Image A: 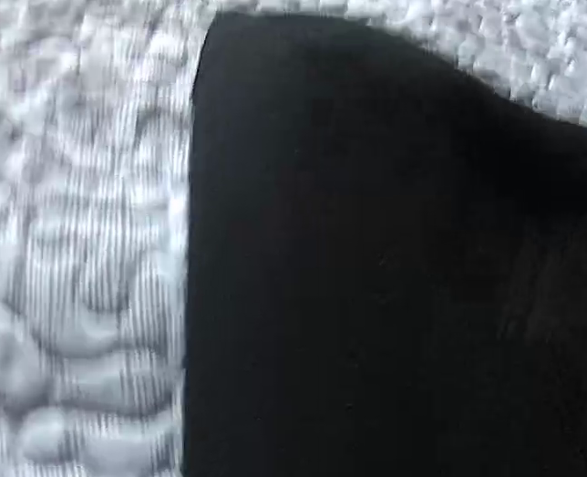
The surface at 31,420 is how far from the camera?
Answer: 0.137 metres.
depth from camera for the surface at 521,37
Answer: 0.340 metres.
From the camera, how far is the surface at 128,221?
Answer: 0.178 metres.
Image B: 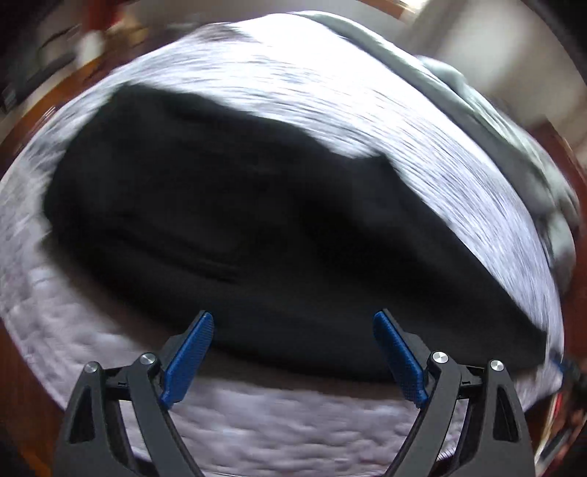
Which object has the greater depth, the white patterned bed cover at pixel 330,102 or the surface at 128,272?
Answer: The white patterned bed cover at pixel 330,102.
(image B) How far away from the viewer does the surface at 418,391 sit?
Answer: 0.054 metres.
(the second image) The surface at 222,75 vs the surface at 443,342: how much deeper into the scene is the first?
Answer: 0.090 metres.
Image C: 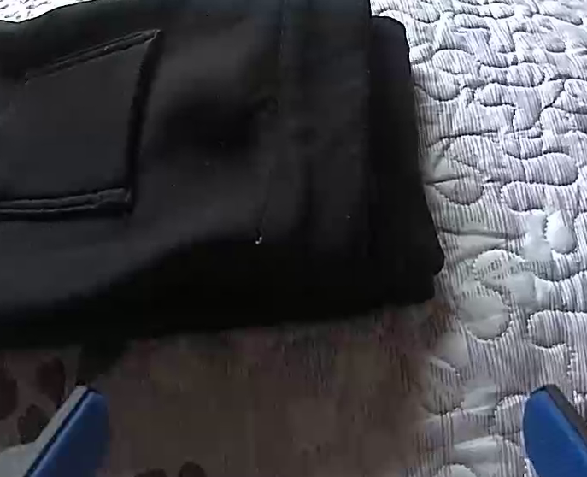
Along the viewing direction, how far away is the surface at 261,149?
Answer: 0.203 metres.
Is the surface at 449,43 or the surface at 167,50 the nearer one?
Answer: The surface at 167,50.
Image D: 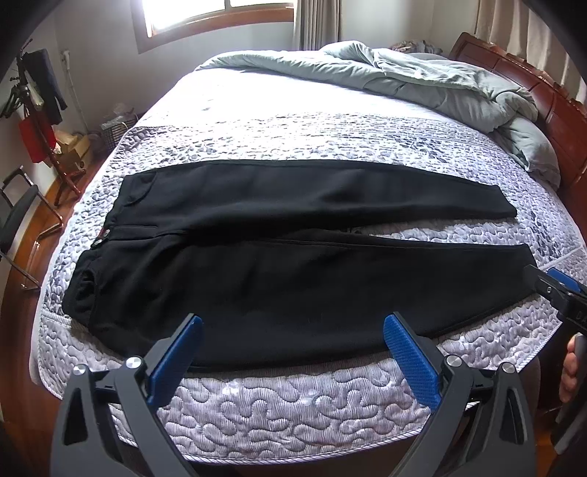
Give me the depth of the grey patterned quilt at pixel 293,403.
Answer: 0.200 metres.
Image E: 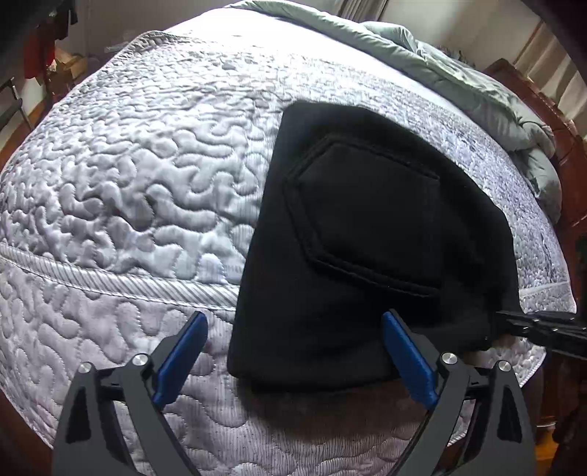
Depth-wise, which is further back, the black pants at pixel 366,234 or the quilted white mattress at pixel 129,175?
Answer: The quilted white mattress.
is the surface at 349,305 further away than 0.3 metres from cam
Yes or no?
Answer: No.
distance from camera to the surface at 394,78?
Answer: 0.545 metres.
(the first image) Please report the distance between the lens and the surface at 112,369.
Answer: 0.150 metres.
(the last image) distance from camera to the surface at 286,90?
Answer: 0.255 metres.
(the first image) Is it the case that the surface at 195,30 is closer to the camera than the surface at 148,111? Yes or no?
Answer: No.
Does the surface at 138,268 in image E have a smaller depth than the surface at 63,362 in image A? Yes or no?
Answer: Yes.
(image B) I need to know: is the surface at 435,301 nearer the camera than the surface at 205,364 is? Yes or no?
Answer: No.
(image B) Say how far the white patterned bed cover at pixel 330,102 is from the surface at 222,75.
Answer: 0.188 metres.
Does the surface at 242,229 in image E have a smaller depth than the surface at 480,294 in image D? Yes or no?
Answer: Yes.
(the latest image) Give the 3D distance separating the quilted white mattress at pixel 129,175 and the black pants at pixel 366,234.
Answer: 0.182 metres.
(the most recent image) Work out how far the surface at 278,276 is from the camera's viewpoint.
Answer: 0.108 metres.
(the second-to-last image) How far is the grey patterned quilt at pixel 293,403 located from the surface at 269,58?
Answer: 1.380 metres.
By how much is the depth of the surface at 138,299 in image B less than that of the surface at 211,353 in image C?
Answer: 0.103 metres.
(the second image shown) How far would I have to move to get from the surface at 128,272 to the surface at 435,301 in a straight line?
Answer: 0.272 metres.
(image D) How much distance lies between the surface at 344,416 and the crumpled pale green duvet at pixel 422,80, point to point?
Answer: 1.109 metres.
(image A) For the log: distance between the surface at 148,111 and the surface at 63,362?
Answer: 0.106 metres.
